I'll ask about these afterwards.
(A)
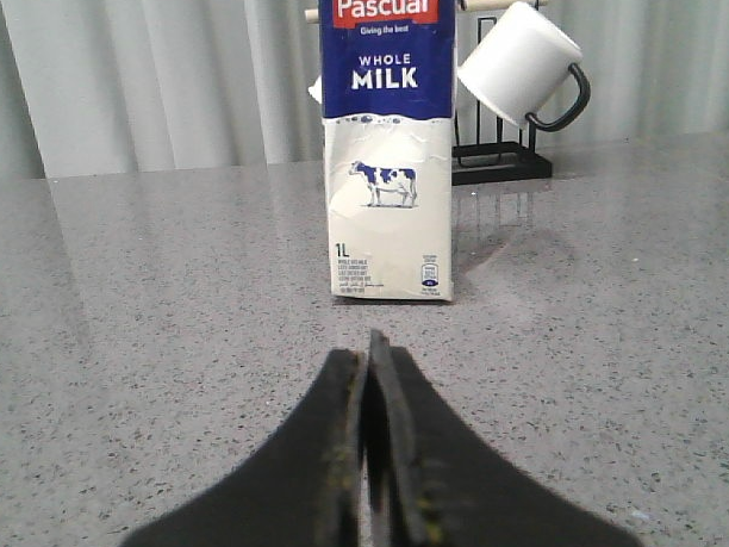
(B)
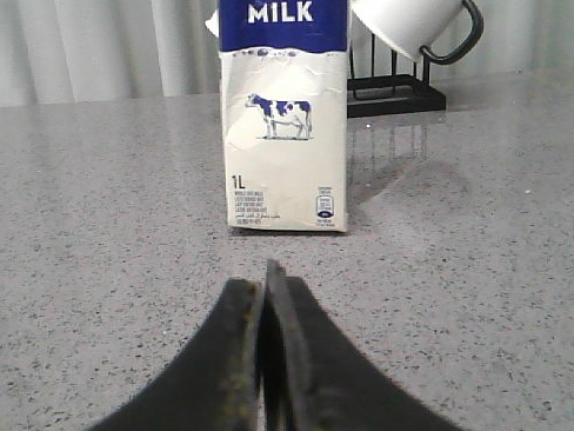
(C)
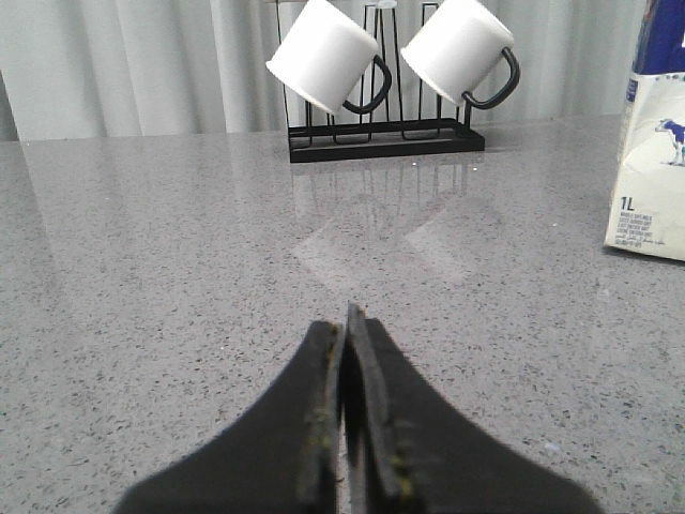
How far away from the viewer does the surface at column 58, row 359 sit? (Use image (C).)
About 26.8 centimeters
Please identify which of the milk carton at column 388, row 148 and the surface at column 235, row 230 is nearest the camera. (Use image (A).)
The milk carton at column 388, row 148
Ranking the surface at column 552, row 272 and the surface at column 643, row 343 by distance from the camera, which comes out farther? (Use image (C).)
The surface at column 552, row 272
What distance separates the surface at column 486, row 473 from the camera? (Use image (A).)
About 6.9 centimeters
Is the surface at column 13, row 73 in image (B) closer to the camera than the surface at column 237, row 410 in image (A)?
Nope
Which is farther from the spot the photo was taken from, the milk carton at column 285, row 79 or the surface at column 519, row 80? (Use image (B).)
The surface at column 519, row 80
